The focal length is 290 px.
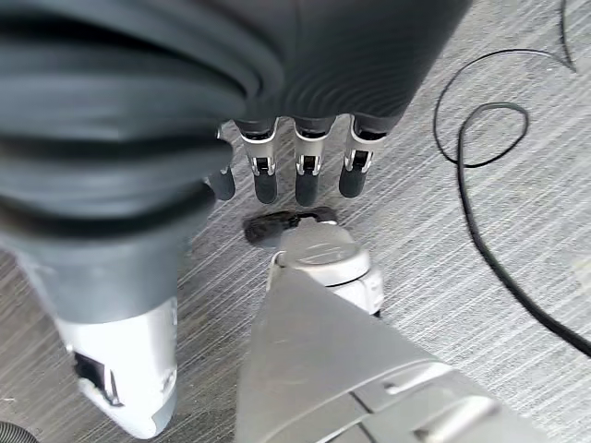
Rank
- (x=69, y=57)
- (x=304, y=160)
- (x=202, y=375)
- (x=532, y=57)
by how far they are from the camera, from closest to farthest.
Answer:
(x=69, y=57) < (x=304, y=160) < (x=532, y=57) < (x=202, y=375)

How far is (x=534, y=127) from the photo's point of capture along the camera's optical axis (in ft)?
1.64

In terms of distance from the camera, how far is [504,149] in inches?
20.21

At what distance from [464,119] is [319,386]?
0.57 metres

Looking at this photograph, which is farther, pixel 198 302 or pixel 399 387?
pixel 198 302

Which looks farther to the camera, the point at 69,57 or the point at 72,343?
the point at 72,343

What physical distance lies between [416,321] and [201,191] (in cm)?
62.7

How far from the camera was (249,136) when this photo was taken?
0.14 meters

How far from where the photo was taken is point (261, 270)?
0.59 m

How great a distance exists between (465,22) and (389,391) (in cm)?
61.7

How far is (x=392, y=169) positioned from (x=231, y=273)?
1.218 feet

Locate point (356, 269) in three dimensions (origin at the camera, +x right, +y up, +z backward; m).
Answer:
(0.068, -0.029, -0.259)

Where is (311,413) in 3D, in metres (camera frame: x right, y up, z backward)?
(0.010, -0.056, -0.093)

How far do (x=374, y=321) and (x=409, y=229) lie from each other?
0.46 meters

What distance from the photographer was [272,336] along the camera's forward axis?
147mm

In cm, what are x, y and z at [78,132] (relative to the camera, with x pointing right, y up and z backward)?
(-2.8, 1.5, -4.1)

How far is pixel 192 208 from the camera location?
62mm

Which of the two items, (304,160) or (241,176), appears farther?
(241,176)

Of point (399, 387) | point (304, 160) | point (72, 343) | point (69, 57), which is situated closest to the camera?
point (69, 57)

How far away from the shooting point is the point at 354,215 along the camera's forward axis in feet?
1.82

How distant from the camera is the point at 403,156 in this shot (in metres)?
0.53

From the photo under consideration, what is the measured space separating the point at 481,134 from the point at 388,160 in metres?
0.16

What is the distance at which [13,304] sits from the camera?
633 millimetres
